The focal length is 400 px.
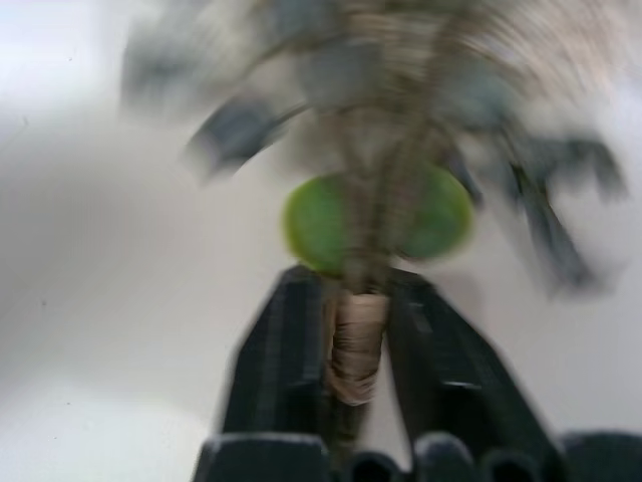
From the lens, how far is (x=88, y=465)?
10.8 cm

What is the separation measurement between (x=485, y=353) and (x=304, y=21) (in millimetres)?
81

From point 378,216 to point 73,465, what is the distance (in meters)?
0.11

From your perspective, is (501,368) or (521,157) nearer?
(501,368)

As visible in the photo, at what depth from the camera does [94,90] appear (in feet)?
0.43

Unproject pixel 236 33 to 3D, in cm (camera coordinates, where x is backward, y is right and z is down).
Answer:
(-9.4, -1.9, -5.0)

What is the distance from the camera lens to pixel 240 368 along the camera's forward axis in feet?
0.21

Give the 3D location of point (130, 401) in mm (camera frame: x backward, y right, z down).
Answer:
(-112, -53, 46)

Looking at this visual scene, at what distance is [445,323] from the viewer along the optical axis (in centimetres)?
7.7

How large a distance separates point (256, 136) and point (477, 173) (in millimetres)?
60

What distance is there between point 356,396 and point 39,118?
5.19 inches

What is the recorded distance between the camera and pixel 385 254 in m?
0.09

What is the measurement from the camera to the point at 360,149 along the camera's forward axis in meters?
0.09

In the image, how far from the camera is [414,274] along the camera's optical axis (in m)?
0.10

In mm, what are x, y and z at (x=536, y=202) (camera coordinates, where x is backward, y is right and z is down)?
(-110, 61, -11)

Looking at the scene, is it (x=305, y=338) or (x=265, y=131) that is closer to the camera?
(x=305, y=338)

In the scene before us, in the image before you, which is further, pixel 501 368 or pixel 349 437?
pixel 349 437

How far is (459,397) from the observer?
0.07 metres

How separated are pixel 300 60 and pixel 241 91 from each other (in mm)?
16

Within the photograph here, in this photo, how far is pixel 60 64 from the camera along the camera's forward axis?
0.13m

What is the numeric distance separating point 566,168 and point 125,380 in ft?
0.46
